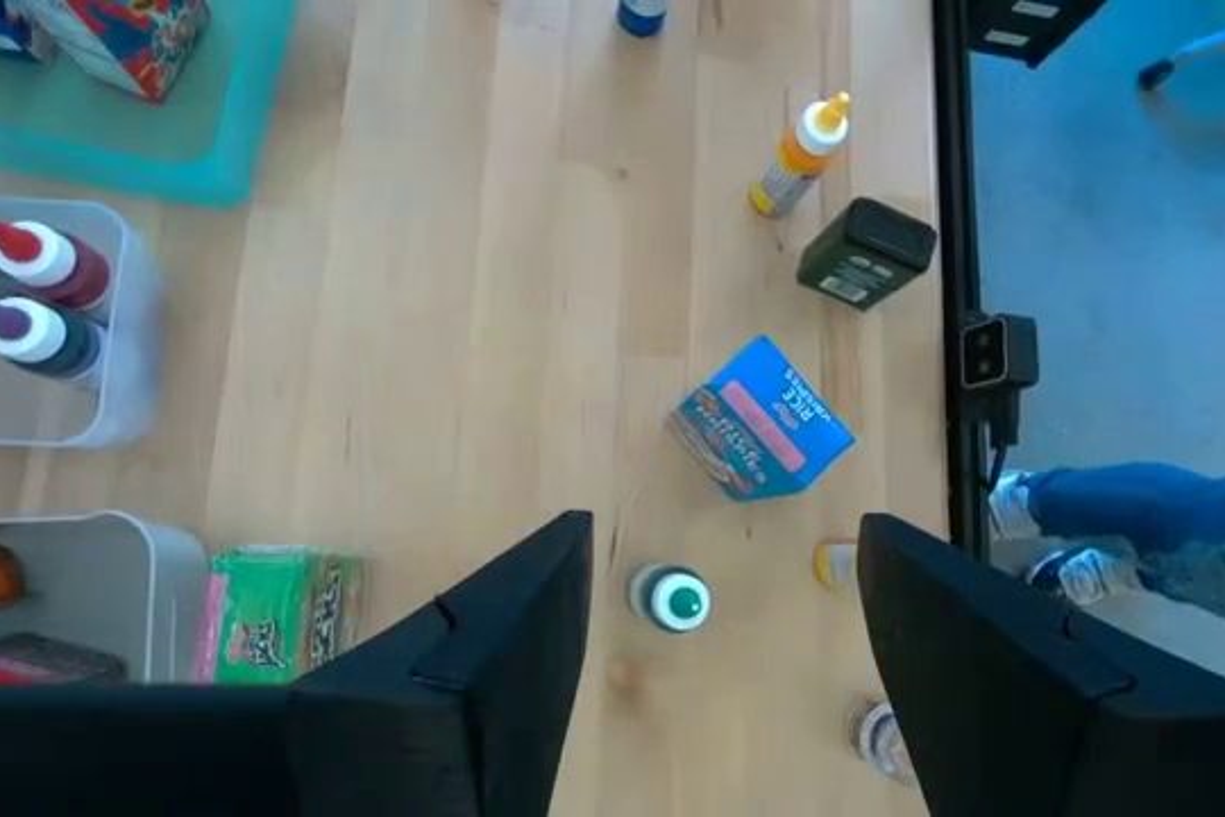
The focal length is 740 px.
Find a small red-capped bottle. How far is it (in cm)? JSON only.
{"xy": [55, 264], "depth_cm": 34.0}
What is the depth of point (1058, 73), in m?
1.642
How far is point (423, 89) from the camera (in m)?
0.486
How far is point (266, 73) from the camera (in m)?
0.461
